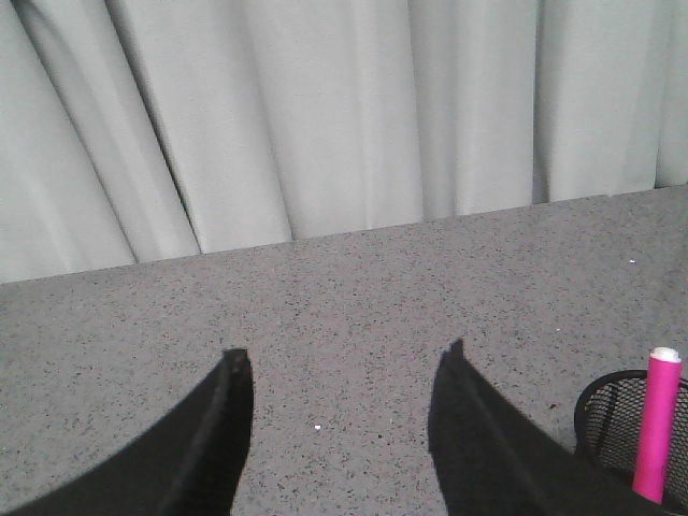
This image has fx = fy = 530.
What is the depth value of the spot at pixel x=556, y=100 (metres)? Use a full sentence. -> From the look of it, the spot at pixel x=556, y=100 is 0.589 metres from the camera.
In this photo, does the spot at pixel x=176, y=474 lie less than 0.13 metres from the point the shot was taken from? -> Yep.
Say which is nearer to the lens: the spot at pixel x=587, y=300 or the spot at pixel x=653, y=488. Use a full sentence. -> From the camera's viewpoint, the closer of the spot at pixel x=587, y=300 and the spot at pixel x=653, y=488 is the spot at pixel x=653, y=488.
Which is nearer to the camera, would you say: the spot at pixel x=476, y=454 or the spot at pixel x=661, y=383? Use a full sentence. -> The nearer to the camera, of the spot at pixel x=476, y=454 and the spot at pixel x=661, y=383, is the spot at pixel x=476, y=454.
